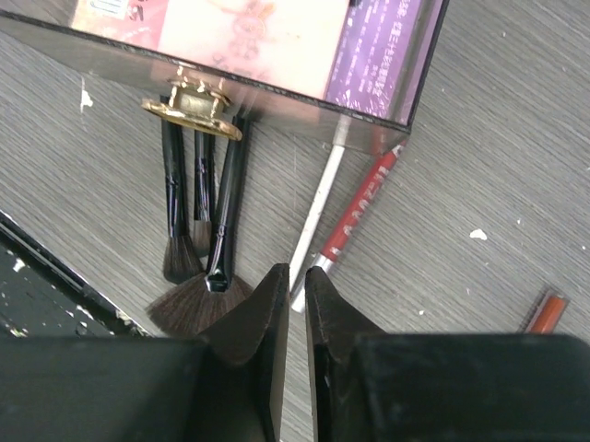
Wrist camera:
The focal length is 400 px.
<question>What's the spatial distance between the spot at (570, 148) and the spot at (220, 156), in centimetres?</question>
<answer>~22.8 centimetres</answer>
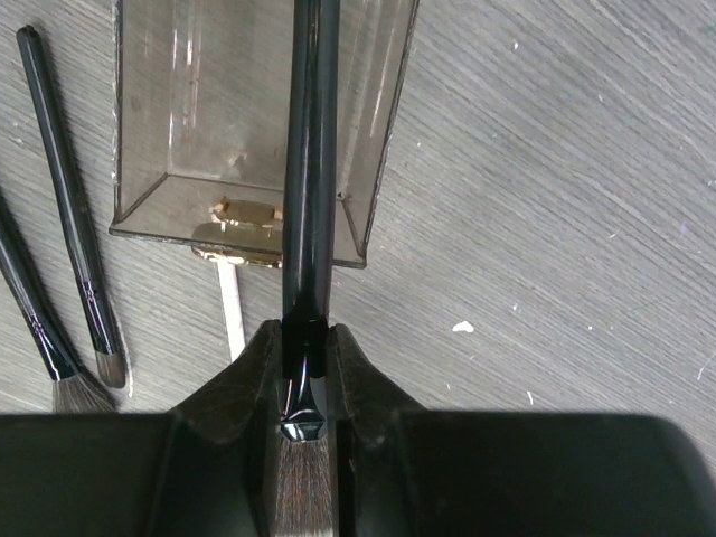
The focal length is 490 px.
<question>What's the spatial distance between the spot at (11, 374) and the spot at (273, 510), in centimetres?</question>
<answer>~21.5 centimetres</answer>
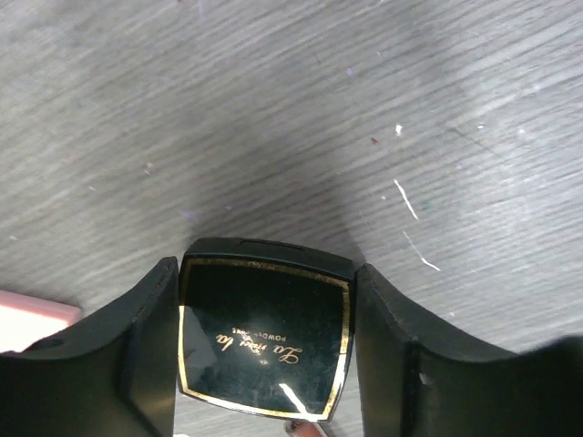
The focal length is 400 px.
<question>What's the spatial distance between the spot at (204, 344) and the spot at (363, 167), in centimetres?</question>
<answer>~8.2 centimetres</answer>
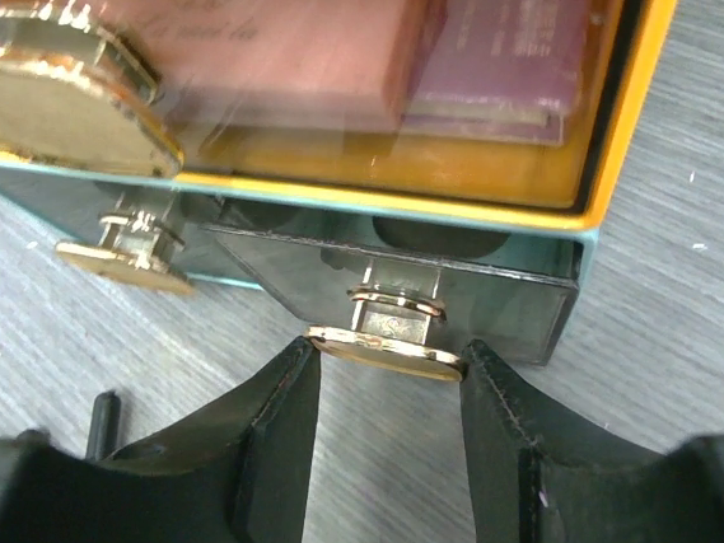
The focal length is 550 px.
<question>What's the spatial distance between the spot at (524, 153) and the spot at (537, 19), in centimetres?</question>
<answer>~2.2 centimetres</answer>
